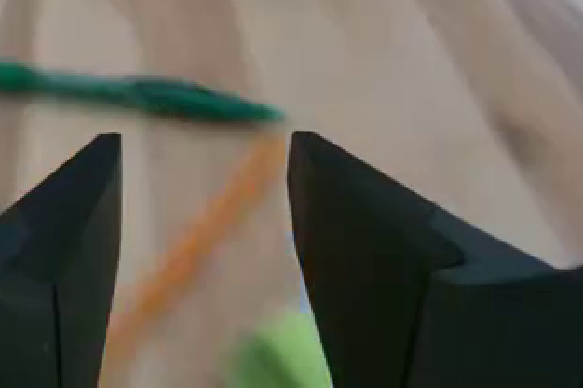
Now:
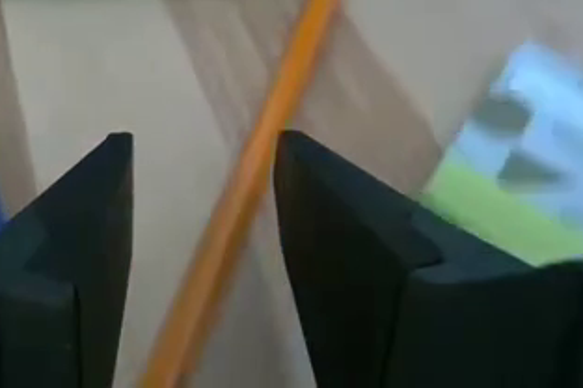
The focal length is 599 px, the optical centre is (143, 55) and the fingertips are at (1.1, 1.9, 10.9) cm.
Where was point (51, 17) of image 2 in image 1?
[61, 134]
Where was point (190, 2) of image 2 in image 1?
[163, 142]
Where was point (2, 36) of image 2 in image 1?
[22, 141]
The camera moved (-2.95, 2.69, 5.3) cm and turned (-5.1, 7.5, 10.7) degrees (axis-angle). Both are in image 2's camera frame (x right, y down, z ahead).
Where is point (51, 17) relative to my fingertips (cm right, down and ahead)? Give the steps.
In image 1: (61, 134)
Lens distortion: small
Corrected for the turn = (61, 134) rotated by (5.1, -7.5, -10.7) degrees = (-8, 103)
Parallax in y = 103 - 17 = 86 px
Pixels from centre = 103 - 55 = 48 px
Depth = (focal length * move down - pixels from centre * move ahead) / parallax = (599 * 2.69 - 48 * 5.3) / 86 = (1611.31 - 254.4) / 86 = 1356.91 / 86 = 15.8 cm
Right of the camera = (x - centre x) * depth / focal length = (51 - 143) * 15.8 / 599 = -2.4 cm
Down from the camera = (y - centre y) * depth / focal length = (17 - 55) * 15.8 / 599 = -1.0 cm
Offset = (right, down, depth) - fingertips = (-2.4, -1.0, 15.8) - (1.1, 1.9, 10.9) = (-3.5, -2.9, 4.9) cm
Between the fingers? no
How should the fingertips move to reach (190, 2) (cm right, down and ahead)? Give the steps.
In image 1: (163, 142)
Lens distortion: small
Corrected for the turn = (163, 142) rotated by (5.1, -7.5, -10.7) degrees = (96, 91)
Parallax in x = 96 - 190 = -94 px
Pixels from centre = 96 - 143 = -47 px
Depth = (focal length * move right - pixels from centre * move ahead) / parallax = (599 * (-2.95) - (-47) * 5.3) / (-94) = (-1767.05 - (-249.1)) / (-94) = -1517.95 / (-94) = 16.1 cm
Right of the camera = (x - centre x) * depth / focal length = (190 - 143) * 16.1 / 599 = 1.3 cm
Down from the camera = (y - centre y) * depth / focal length = (2 - 55) * 16.1 / 599 = -1.4 cm
Offset = (right, down, depth) - fingertips = (1.3, -1.4, 16.1) - (1.1, 1.9, 10.9) = (0.2, -3.3, 5.2) cm
Between the fingers? no
